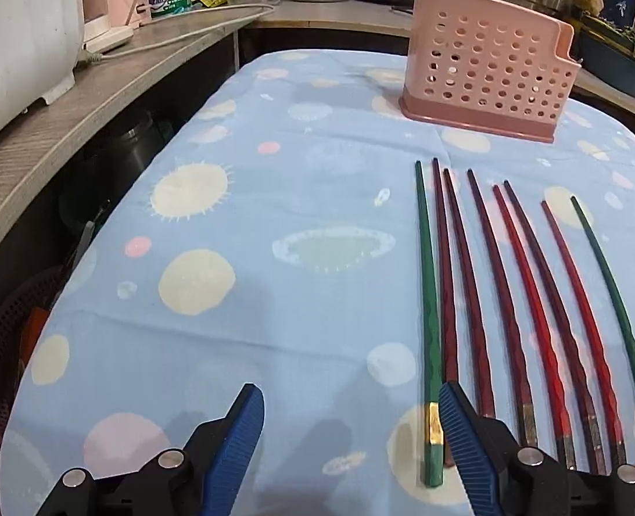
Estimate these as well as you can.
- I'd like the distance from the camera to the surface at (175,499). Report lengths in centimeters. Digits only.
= 6.0
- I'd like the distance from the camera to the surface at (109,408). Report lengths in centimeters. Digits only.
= 14.9
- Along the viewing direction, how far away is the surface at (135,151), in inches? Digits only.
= 19.0
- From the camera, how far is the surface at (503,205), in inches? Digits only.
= 9.7
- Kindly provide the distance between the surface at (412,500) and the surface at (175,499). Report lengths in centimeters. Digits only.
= 10.8
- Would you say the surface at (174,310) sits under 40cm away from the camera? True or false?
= true
